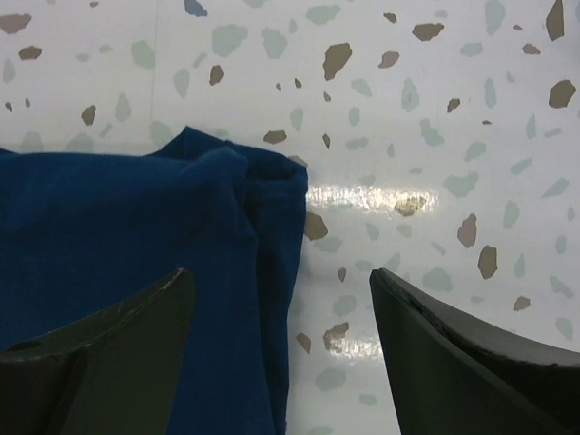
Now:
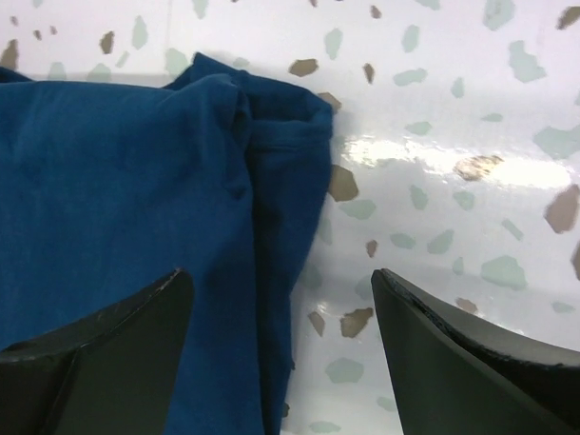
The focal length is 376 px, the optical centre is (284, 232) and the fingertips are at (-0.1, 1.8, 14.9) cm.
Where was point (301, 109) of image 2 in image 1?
[280, 170]
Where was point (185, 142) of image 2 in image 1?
[199, 203]
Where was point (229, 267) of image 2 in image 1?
[240, 303]
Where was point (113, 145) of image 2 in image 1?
[127, 209]
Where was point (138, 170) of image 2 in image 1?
[151, 230]
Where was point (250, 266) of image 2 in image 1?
[256, 300]
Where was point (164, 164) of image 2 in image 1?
[178, 222]
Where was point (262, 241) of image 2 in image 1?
[260, 279]
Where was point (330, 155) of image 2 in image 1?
[306, 205]
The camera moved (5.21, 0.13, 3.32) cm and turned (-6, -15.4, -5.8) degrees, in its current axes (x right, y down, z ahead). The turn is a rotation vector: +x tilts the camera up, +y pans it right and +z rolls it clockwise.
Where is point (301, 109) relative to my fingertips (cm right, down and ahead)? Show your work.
Same point in image 1: (280, 170)
Lens distortion: small
Corrected for the turn = (280, 170) rotated by (6, 15.4, 5.8) degrees = (393, 131)
Parallax in x = 393 − 301 = 92 px
Pixels from centre = 393 − 284 = 109 px
Depth = (focal length × move right − pixels from centre × move ahead) / parallax = (376 × 5.21 − 109 × 3.32) / 92 = (1958.96 − 361.88) / 92 = 1597.08 / 92 = 17.4 cm
Right of the camera = (x − centre x) × depth / focal length = (301 − 284) × 17.4 / 376 = 0.8 cm
Down from the camera = (y − centre y) × depth / focal length = (109 − 232) × 17.4 / 376 = -5.7 cm
Offset = (right, down, depth) − fingertips = (0.8, -5.7, 17.4) − (-0.1, 1.8, 14.9) = (0.9, -7.5, 2.5) cm
Is that point where the fingertips would close? no
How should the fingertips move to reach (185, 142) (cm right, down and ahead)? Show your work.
Same point in image 1: (199, 203)
Lens distortion: small
Corrected for the turn = (199, 203) rotated by (6, 15.4, 5.8) degrees = (306, 161)
Parallax in x = 306 − 185 = 121 px
Pixels from centre = 306 − 284 = 22 px
Depth = (focal length × move right − pixels from centre × move ahead) / parallax = (376 × 5.21 − 22 × 3.32) / 121 = (1958.96 − 73.04) / 121 = 1885.92 / 121 = 15.6 cm
Right of the camera = (x − centre x) × depth / focal length = (185 − 284) × 15.6 / 376 = -4.1 cm
Down from the camera = (y − centre y) × depth / focal length = (142 − 232) × 15.6 / 376 = -3.7 cm
Offset = (right, down, depth) − fingertips = (-4.1, -3.7, 15.6) − (-0.1, 1.8, 14.9) = (-4.0, -5.5, 0.7) cm
Is that point where the fingertips would close? no
